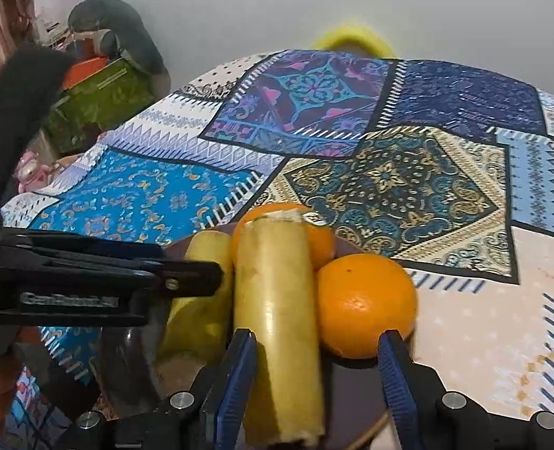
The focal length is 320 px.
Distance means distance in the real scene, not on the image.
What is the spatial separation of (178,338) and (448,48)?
1208 mm

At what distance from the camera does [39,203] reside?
33.1 centimetres

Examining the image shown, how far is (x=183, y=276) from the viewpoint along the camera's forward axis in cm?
14.8

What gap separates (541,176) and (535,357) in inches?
8.04

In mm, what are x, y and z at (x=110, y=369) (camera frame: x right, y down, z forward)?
(-101, 81, 159)

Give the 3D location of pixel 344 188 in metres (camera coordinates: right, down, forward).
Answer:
(0.060, -0.033, 0.288)

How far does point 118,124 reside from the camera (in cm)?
134.2

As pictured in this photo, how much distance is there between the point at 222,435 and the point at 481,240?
23.6cm

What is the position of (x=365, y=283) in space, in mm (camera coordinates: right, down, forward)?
(44, 29, 155)

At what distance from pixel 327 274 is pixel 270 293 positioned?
0.041m

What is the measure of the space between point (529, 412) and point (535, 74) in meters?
1.222

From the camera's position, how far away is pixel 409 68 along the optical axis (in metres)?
0.419

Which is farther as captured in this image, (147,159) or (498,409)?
(147,159)

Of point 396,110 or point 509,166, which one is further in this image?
point 396,110

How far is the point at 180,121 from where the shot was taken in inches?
16.90

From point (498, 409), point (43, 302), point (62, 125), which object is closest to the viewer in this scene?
point (43, 302)

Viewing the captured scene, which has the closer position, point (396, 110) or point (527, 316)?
point (527, 316)

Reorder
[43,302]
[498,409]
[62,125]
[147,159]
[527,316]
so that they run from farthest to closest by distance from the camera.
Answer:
[62,125]
[147,159]
[527,316]
[498,409]
[43,302]

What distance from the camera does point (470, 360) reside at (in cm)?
15.0

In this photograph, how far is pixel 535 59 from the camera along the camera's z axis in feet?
2.489

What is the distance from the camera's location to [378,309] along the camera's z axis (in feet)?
0.482

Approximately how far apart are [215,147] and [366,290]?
0.293 m

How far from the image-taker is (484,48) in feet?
2.757
